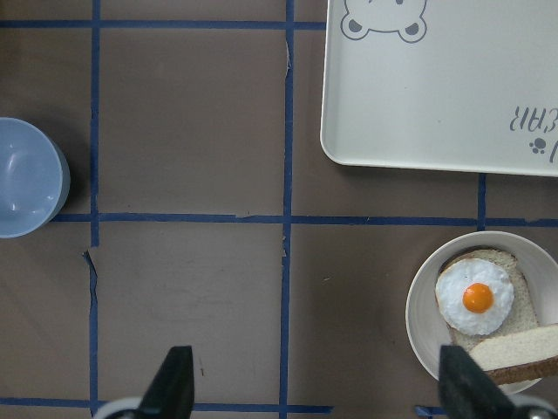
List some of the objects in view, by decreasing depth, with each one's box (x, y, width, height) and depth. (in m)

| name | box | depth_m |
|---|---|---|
| blue bowl | [0, 117, 70, 121] | 0.500 |
| white tray | [321, 0, 237, 176] | 0.496 |
| white bowl | [405, 231, 153, 163] | 0.494 |
| bread slice | [443, 248, 96, 104] | 0.484 |
| fried egg | [435, 258, 79, 77] | 0.471 |
| bread slice | [469, 324, 89, 61] | 0.412 |

